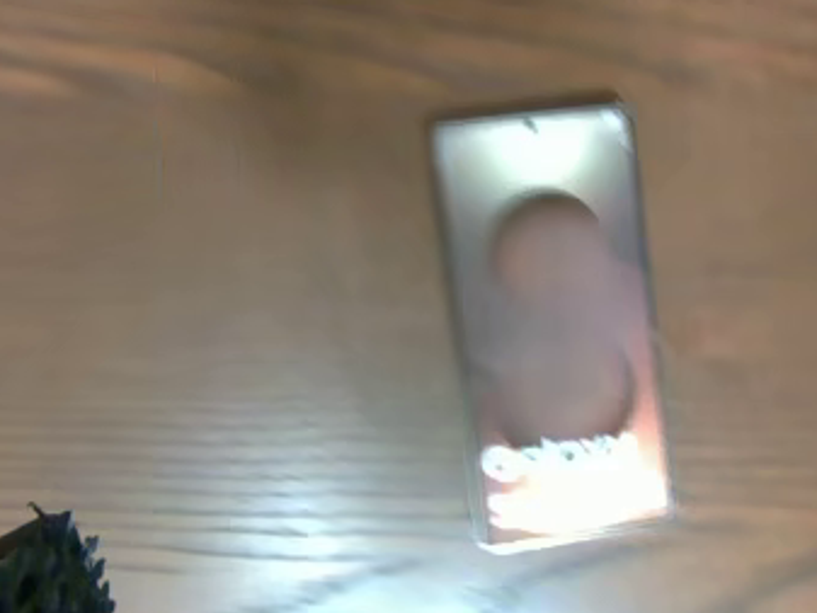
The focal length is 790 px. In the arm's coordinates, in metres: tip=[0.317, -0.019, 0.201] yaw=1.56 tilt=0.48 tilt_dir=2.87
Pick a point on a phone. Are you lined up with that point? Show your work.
Phone: at (536, 163)
Where the gripper would land: (391, 378)
Offset right in the picture: about 0.053 m
Offset up in the picture: about 0.083 m
Picture right, in the arm's axes = (cos(yaw), sin(yaw)) = (cos(1.56), sin(1.56)) = (0.011, 1.000)
Picture up, in the arm's axes = (-sin(yaw), cos(yaw)) = (-1.000, 0.011)
Move = offset right * picture right + offset up * picture up = 0.053 * (0.011, 1.000) + 0.083 * (-1.000, 0.011) = (-0.082, 0.054) m
Goal = tip + move = (0.317, -0.019) + (-0.082, 0.054) = (0.235, 0.035) m
Length of the move = sqrt((-0.082)^2 + 0.054^2) = 0.098 m
Lined up (within 0.02 m)? 0.098 >= 0.02, so no
